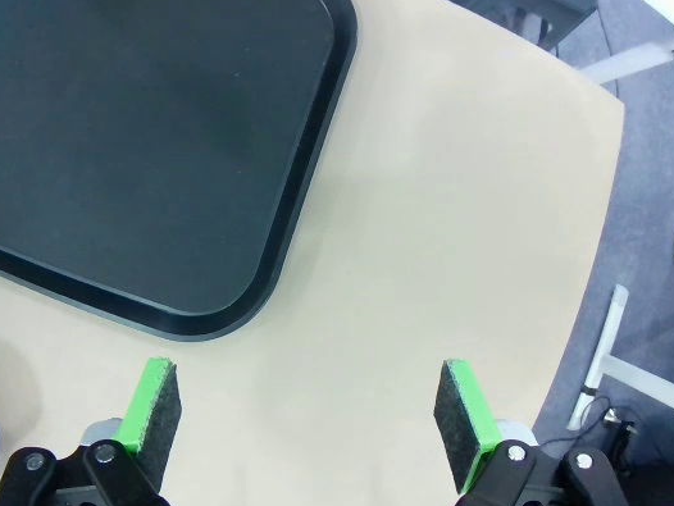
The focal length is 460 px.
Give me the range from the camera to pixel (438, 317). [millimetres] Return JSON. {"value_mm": 323}
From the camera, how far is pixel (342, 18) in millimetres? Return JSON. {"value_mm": 285}
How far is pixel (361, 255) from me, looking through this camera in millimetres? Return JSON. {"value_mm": 311}
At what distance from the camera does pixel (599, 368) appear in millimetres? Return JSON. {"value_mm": 1303}
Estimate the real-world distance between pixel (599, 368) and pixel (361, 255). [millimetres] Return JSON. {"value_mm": 1347}
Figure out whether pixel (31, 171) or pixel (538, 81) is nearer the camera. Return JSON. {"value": "pixel (31, 171)"}
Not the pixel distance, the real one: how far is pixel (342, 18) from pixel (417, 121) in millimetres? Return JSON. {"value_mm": 87}
